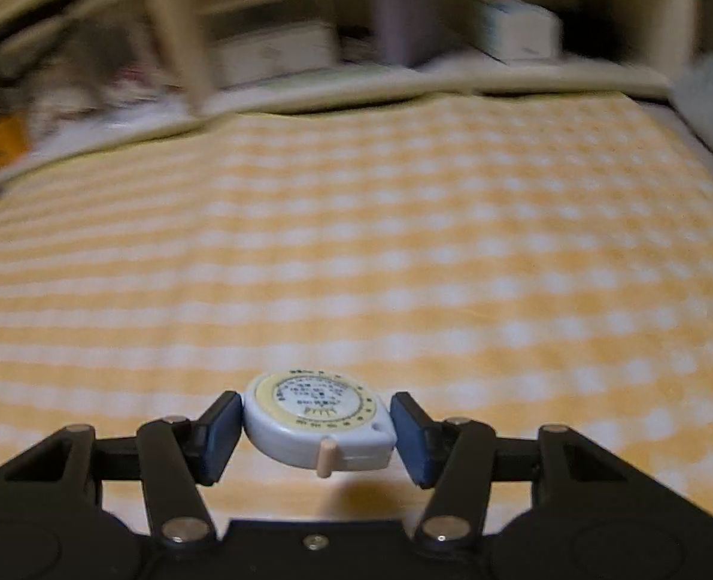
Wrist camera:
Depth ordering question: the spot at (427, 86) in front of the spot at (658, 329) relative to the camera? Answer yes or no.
no
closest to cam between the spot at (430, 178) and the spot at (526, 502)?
Of the spot at (430, 178) and the spot at (526, 502), the shallower in depth is the spot at (526, 502).
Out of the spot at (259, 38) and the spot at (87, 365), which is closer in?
Of the two, the spot at (259, 38) and the spot at (87, 365), the one nearest the camera is the spot at (87, 365).
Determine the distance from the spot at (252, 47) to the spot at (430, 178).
A string stretched from the spot at (252, 47) to the spot at (430, 178) would measure 14.0 in.
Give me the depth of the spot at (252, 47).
The distance from the camera to the spot at (252, 47) comes out to 21.6 in.
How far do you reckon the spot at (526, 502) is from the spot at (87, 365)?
The spot at (526, 502) and the spot at (87, 365) are 12.7 in apart.
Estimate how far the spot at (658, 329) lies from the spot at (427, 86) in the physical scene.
The real-world distance between the spot at (427, 86) and the spot at (658, 329) is approximately 15.4 in.
